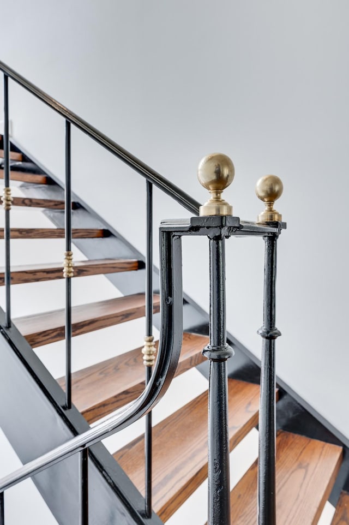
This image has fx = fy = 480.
longest side of the black spindle located at (147, 339) = 81cm.
Euclidean distance the black spindle located at (147, 339) to the black painted newel post located at (266, 366) = 28cm.
lens-to-black painted newel post located at (266, 366) distance = 100cm.
the black spindle located at (147, 339) distance from lens = 111cm.
